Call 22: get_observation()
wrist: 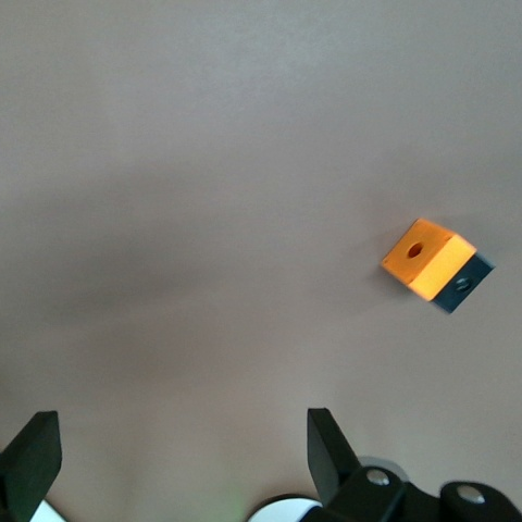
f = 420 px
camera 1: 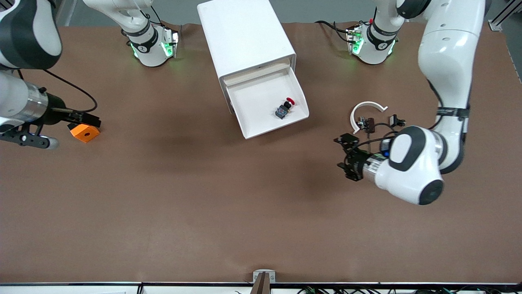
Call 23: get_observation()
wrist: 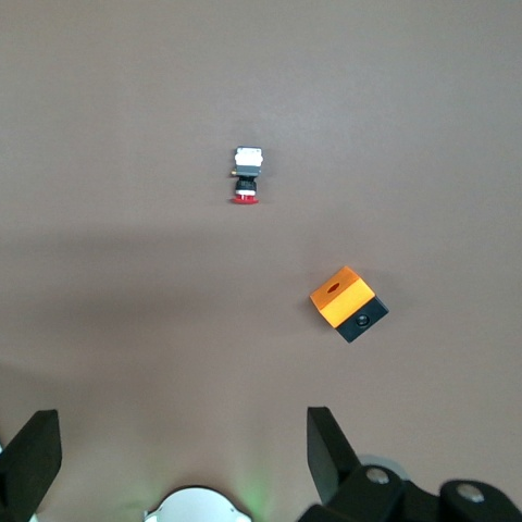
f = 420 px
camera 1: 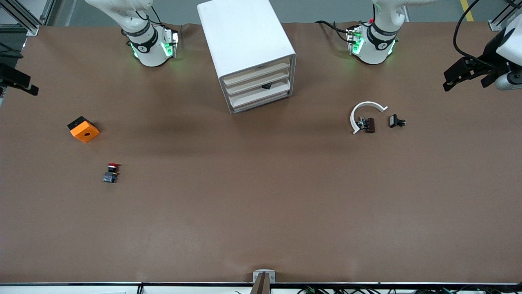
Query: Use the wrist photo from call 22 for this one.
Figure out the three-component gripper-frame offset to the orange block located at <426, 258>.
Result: 24.5 centimetres right; 3.1 centimetres up; 29.3 centimetres forward
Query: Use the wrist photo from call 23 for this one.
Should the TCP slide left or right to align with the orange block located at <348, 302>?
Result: right
